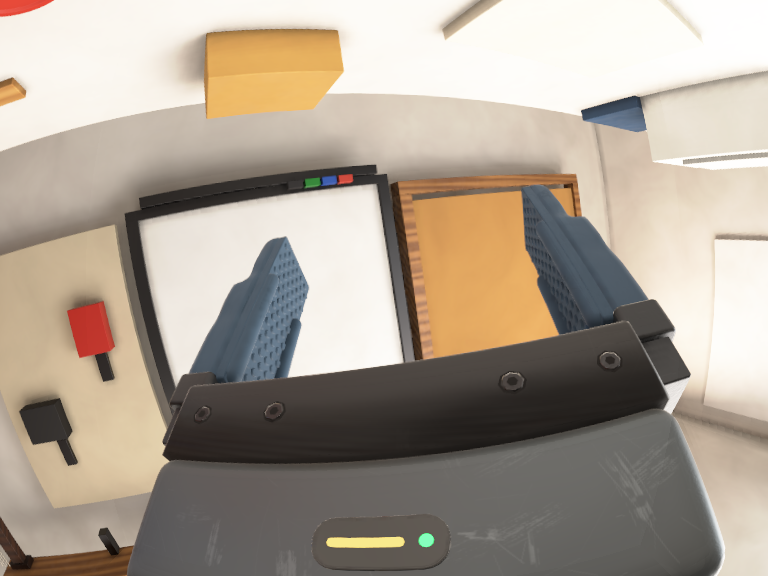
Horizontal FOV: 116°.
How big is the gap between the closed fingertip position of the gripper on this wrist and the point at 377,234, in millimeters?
1491

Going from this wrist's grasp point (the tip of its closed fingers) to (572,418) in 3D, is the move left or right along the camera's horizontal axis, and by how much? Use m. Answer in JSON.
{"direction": "right", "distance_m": 0.019}

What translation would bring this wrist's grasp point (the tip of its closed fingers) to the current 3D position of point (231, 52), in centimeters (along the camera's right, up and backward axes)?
(-19.9, 27.2, -23.0)

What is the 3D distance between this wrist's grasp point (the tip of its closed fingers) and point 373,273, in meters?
1.483

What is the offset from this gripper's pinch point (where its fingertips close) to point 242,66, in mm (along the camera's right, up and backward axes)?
(-184, 253, -239)

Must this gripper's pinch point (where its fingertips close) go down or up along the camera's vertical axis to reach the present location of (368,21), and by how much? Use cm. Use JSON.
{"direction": "up", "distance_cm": 34.2}

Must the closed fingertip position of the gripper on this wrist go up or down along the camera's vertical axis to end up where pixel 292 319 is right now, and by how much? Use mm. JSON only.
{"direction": "down", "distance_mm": 32}

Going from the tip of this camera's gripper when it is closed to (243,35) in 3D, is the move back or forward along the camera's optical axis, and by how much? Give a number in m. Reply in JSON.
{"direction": "forward", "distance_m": 0.233}

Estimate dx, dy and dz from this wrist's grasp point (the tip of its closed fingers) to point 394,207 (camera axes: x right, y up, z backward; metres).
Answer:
(0.038, 0.345, -1.541)

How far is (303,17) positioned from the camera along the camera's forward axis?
0.389m

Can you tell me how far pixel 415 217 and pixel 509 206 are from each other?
1.977 ft

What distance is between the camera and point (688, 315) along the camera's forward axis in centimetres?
209.3

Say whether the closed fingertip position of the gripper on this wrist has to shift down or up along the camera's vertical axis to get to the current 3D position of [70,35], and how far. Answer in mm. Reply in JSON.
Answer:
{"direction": "up", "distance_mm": 262}

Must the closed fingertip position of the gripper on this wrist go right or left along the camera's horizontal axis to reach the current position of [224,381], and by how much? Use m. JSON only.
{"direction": "left", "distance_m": 0.052}

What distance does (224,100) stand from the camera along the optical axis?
1.496ft

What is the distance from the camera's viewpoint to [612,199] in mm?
2517

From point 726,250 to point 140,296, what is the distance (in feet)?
10.351

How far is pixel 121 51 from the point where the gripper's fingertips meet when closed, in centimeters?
47.5

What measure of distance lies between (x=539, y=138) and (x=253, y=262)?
1912 millimetres

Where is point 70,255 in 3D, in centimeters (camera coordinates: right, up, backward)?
(-117.2, 12.1, -107.8)
